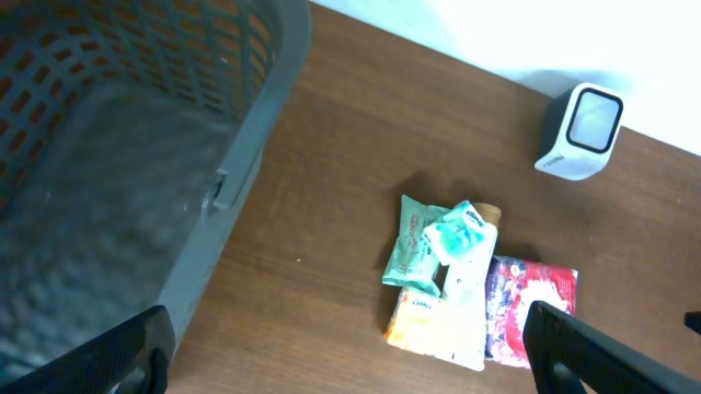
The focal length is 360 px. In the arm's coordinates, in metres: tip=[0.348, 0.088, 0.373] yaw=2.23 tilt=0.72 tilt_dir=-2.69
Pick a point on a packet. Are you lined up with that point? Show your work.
Packet: at (412, 266)
Where the gripper would land if it went straight down: (297, 294)
Error right in the image ≈ 0.144 m
Error up in the image ≈ 0.036 m
Image right, in the arm's axes = (cos(yaw), sin(yaw)) = (cos(2.23), sin(2.23)) = (-0.612, 0.790)
Image up, in the arm's axes = (-sin(yaw), cos(yaw)) = (-0.790, -0.612)
Move = error right × image right + error up × image up = 0.144 × (-0.612, 0.790) + 0.036 × (-0.790, -0.612) = (-0.117, 0.092) m
Goal = tip + move = (0.348, 0.088) + (-0.117, 0.092) = (0.231, 0.180) m
Length of the move = √((-0.117)² + 0.092²) = 0.149 m
Lined up (within 0.02 m)? 0.149 ≥ 0.02, so no
